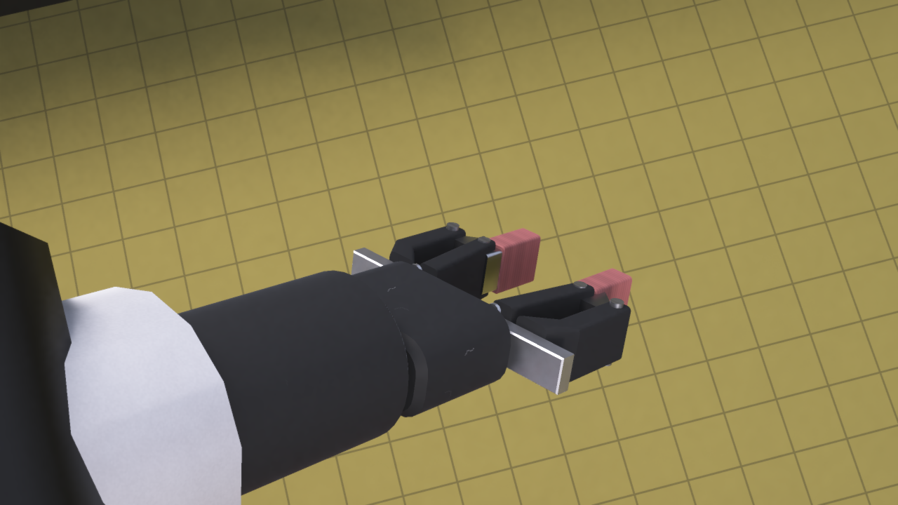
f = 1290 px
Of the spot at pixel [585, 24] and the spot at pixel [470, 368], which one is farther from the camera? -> spot at pixel [585, 24]
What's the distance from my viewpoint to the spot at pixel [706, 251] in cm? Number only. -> 66.1
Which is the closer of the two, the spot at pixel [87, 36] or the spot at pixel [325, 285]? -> spot at pixel [325, 285]
